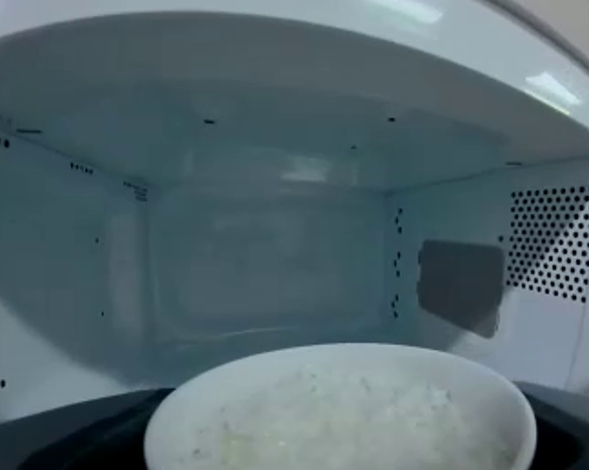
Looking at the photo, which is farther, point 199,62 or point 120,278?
point 120,278

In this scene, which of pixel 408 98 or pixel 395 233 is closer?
pixel 408 98

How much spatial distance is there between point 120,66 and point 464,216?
0.783 feet

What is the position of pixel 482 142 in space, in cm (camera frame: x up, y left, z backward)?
(4.7, -8.9, -11.1)

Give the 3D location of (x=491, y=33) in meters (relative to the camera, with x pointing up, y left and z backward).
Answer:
(0.062, -0.055, -0.059)

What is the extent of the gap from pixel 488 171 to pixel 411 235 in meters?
0.13

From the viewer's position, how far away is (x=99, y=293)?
21.0 cm

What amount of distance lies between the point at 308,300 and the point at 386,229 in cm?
13.3

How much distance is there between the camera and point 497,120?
85 mm

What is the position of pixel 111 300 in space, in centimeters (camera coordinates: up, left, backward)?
(-5.6, 16.7, -22.8)

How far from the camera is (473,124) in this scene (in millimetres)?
94

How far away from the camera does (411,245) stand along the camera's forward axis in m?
0.28

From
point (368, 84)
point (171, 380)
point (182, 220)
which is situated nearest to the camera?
point (368, 84)

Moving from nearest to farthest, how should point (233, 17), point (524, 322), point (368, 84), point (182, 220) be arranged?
point (233, 17) < point (368, 84) < point (524, 322) < point (182, 220)

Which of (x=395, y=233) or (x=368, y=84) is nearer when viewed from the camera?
(x=368, y=84)

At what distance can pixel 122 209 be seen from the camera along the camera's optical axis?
9.61 inches

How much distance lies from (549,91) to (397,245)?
259mm

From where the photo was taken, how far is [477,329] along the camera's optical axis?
17.8cm

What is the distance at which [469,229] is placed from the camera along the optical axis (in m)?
0.20

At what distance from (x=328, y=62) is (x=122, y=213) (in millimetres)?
247

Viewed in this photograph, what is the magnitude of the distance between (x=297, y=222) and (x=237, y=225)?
0.219 feet

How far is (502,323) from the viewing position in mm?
153

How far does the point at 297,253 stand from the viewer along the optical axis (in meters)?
0.32
